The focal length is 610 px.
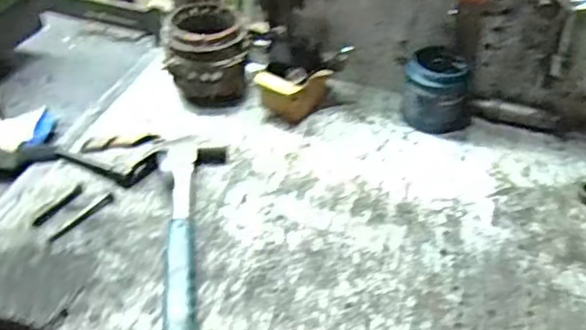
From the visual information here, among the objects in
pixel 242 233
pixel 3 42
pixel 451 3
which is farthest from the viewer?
pixel 3 42

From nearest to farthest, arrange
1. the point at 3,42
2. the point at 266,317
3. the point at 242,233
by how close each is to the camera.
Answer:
the point at 266,317
the point at 242,233
the point at 3,42

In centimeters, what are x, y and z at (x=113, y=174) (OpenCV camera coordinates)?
(-24.4, 1.3, 83.4)

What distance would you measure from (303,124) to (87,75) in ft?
1.33

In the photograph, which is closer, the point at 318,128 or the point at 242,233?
the point at 242,233

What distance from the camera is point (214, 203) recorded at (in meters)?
0.80

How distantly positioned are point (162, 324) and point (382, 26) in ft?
1.82

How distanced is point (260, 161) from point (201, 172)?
8.6 centimetres

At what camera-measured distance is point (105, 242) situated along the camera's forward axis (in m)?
0.75

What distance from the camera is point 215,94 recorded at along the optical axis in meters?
0.97

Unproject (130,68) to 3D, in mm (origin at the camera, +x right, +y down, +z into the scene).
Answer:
(-281, -167, 1059)

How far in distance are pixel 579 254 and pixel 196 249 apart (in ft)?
1.54

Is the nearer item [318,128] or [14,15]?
[318,128]

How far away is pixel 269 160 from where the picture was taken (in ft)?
2.86

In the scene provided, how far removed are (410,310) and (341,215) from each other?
0.16 meters

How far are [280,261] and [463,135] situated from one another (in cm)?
36.8

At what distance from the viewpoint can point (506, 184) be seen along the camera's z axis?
0.85 m

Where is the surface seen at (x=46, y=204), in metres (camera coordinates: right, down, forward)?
(-0.319, 0.051, 0.793)

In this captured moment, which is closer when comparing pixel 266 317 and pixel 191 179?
pixel 266 317

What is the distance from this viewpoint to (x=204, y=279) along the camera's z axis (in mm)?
706

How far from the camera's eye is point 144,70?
1.02 metres

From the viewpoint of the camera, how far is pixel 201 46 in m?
0.89

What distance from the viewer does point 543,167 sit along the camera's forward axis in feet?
2.87
